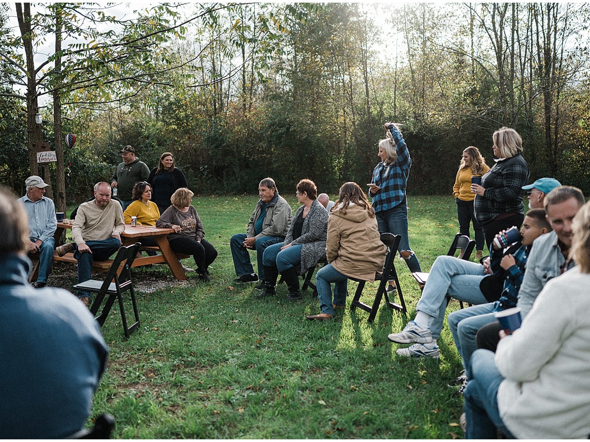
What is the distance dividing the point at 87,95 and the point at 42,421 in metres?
8.21

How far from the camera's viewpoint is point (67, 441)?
1.66 meters

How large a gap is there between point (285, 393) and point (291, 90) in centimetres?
2101

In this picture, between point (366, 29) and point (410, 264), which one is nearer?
point (410, 264)

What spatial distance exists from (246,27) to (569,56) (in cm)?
1364

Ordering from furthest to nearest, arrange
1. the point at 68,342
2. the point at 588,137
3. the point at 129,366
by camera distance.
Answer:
the point at 588,137
the point at 129,366
the point at 68,342

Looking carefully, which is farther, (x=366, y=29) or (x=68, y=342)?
(x=366, y=29)

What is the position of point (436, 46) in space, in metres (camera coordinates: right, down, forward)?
(5.35, -6.60, 18.63)

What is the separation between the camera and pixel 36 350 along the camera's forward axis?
1.58m

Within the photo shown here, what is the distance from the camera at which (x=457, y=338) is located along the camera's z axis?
139 inches

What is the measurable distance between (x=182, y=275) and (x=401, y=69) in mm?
17933

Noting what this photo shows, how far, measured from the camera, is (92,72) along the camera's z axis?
6618 millimetres

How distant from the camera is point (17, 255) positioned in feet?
5.39

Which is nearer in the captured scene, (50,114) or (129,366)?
(129,366)

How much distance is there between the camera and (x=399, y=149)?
243 inches

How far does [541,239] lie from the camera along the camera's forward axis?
3007mm

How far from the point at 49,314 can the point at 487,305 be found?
2.93m

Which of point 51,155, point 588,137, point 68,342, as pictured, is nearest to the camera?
point 68,342

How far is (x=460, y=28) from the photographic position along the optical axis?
17.8 meters

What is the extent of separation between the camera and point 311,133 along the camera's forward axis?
72.6ft

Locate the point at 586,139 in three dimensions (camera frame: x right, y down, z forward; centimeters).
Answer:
(1023, -288, 1744)

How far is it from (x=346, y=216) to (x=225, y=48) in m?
3.84

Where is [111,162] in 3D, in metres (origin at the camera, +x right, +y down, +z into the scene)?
(-8.78, -2.78, 23.37)
